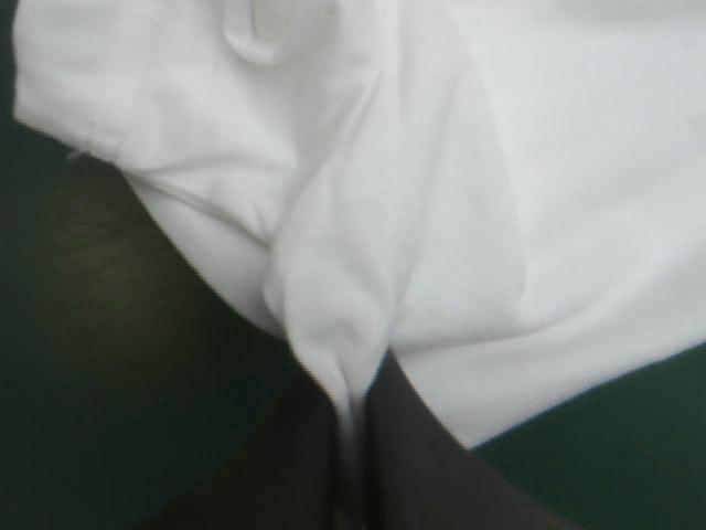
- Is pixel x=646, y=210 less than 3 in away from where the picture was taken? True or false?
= false
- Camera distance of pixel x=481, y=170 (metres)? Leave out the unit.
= 0.151
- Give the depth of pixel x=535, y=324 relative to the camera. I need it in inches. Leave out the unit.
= 6.0
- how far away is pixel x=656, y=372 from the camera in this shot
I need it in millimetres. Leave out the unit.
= 186
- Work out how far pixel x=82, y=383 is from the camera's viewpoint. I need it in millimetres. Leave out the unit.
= 173
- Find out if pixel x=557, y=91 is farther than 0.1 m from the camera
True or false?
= true
